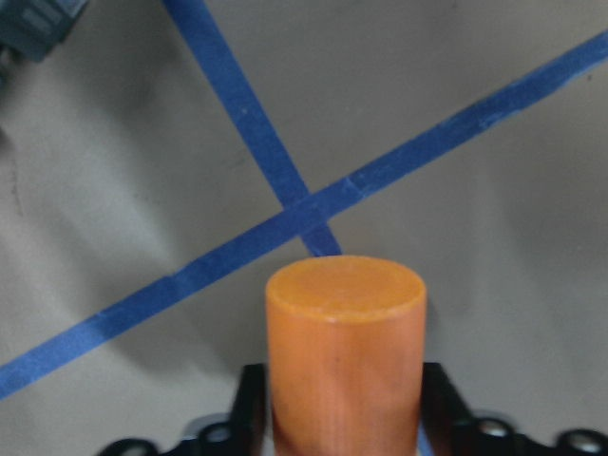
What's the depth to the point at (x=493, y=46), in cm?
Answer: About 13.9 cm.
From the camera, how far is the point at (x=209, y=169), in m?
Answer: It's about 0.136 m away.
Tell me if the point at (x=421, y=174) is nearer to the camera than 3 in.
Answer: nope
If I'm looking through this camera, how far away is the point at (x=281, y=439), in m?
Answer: 0.126 m from the camera.
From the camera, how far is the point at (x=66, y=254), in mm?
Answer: It's about 136 mm away.
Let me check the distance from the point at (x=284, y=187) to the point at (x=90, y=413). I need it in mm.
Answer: Close to 102 mm.
